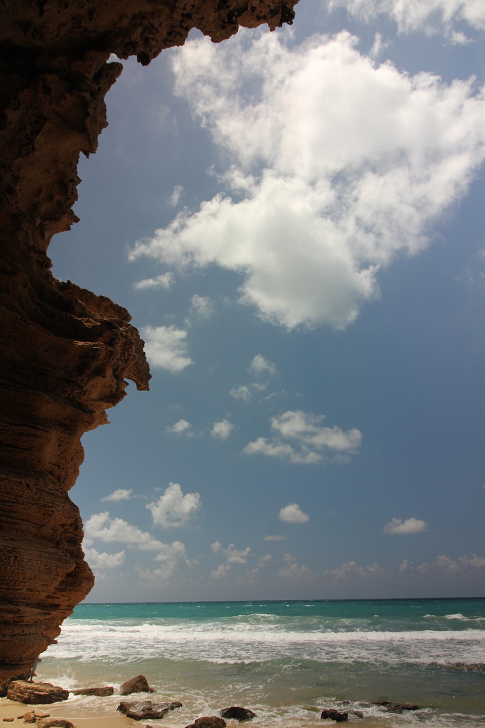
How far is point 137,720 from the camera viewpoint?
8.88 meters

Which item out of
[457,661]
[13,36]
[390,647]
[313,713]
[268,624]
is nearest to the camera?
[13,36]

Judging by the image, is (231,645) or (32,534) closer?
(32,534)

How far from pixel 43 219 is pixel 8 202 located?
2.65 ft

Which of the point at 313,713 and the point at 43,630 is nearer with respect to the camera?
the point at 43,630

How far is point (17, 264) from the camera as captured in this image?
5.13 m

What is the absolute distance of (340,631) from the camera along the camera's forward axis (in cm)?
2466

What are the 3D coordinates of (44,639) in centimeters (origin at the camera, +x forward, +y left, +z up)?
(475, 231, -321)

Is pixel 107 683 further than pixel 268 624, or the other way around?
pixel 268 624

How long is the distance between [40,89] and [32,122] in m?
0.40

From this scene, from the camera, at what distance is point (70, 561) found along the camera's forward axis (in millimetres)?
5144

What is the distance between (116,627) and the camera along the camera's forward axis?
31255 mm

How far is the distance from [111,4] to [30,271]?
337 centimetres

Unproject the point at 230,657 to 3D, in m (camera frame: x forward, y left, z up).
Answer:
(16.44, 0.47, -11.82)

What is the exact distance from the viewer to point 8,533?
175 inches

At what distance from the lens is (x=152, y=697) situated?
35.0 ft

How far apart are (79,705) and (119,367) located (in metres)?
9.43

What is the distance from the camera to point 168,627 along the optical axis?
31.5 m

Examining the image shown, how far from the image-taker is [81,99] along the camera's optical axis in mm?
5247

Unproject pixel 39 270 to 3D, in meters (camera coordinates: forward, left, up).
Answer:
(5.68, 2.84, 1.31)

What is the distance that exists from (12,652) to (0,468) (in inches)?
74.6

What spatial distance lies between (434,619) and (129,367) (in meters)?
38.0

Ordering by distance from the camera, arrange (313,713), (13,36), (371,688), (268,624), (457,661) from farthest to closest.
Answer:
(268,624) > (457,661) > (371,688) > (313,713) > (13,36)
